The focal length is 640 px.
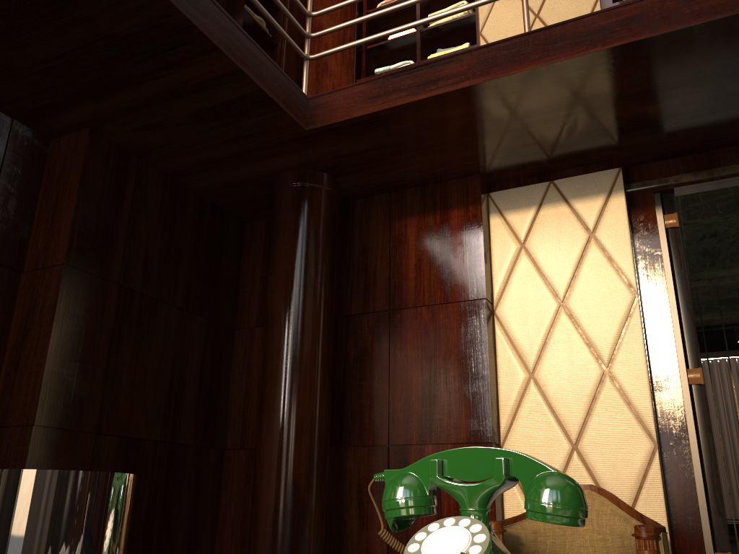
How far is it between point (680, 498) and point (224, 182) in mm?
2384

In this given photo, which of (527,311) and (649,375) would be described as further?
(527,311)

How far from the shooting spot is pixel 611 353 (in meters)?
2.56

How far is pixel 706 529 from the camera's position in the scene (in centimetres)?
236

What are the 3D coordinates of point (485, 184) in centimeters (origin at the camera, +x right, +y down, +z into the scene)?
(55, -44, 303)

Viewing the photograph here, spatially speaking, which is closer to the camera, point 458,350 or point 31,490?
point 31,490

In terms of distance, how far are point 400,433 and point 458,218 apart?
100 centimetres

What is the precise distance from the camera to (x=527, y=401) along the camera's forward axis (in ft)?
8.68

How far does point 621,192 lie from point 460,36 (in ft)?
5.08

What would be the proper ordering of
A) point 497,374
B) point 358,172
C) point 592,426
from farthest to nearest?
point 358,172
point 497,374
point 592,426

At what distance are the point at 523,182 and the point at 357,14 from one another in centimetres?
165

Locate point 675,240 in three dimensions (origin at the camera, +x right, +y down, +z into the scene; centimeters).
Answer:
(131, -16, 275)

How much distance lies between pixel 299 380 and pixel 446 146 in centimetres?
117

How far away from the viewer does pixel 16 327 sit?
2.47 meters

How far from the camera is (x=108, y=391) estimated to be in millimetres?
2563

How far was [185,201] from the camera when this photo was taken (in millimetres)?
3126

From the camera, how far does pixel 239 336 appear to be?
3.31 m

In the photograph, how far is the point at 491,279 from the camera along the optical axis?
2891 mm

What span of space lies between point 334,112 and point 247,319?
124 centimetres

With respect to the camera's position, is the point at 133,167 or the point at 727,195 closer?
the point at 133,167

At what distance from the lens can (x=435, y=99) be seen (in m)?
2.44

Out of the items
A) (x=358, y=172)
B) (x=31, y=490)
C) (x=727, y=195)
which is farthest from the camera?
(x=727, y=195)

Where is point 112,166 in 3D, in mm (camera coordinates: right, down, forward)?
(-1100, -475, 2744)
